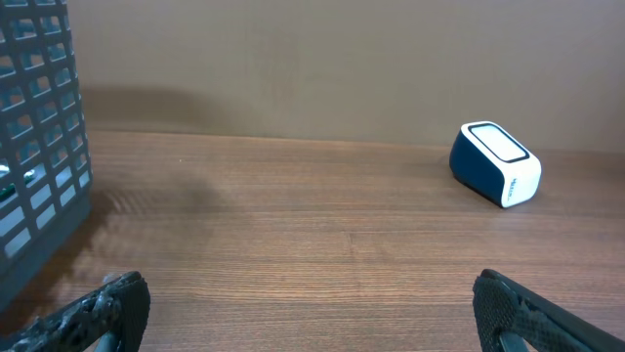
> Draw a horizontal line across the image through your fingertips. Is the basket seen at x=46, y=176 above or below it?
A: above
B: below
A
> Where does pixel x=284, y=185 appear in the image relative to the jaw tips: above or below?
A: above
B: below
A
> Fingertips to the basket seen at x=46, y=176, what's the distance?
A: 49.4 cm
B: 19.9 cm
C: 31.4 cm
C
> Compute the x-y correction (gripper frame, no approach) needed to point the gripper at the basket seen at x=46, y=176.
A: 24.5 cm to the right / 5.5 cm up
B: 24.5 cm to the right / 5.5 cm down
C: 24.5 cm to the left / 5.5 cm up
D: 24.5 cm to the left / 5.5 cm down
D
